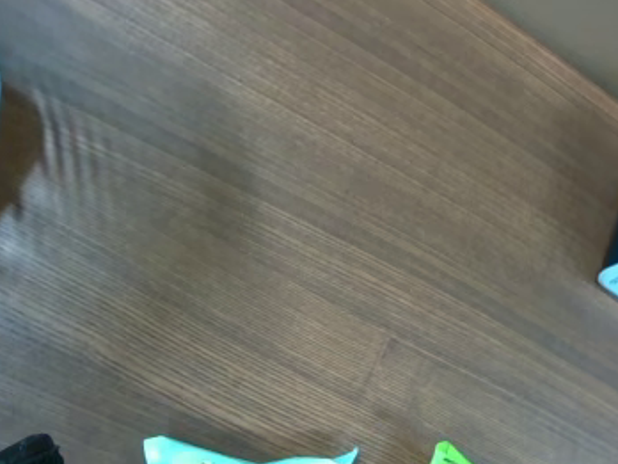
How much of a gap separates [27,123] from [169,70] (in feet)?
0.302

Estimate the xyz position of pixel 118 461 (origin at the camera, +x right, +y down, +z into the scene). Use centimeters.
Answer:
(-10.8, 13.1, 33.1)

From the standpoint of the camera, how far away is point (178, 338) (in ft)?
1.161

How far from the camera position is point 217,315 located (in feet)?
1.189

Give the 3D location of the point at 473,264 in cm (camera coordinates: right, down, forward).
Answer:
(12.1, 2.3, 41.4)

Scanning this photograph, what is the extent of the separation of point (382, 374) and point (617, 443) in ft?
0.649

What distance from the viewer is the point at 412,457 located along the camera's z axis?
0.371 meters

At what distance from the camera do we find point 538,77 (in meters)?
0.465

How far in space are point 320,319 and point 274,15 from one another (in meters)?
0.216

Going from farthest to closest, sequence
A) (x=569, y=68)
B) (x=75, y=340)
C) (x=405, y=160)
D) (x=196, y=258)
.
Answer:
(x=569, y=68) > (x=405, y=160) > (x=196, y=258) > (x=75, y=340)

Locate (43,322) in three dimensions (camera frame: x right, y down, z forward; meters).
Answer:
(-0.151, 0.052, 0.339)

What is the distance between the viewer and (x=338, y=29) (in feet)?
1.405

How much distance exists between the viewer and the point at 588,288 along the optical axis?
0.434 metres

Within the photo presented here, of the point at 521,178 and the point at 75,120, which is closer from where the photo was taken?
the point at 75,120

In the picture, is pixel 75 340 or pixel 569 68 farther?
pixel 569 68

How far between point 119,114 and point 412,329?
23.6 centimetres

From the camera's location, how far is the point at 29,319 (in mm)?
337

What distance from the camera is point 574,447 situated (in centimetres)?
40.1

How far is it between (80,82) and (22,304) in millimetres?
140

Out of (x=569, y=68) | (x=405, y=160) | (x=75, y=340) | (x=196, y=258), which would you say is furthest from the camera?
(x=569, y=68)

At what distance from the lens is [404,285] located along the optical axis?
15.63 inches

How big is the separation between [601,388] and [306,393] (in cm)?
23.1

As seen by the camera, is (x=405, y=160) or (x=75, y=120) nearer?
(x=75, y=120)
